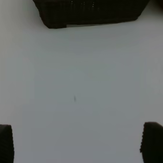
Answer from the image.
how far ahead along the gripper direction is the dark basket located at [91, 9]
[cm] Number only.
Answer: 41.3
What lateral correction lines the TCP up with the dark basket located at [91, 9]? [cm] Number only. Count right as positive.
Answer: 4.4
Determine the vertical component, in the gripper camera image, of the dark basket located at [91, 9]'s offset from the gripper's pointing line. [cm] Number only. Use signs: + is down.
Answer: -1.9
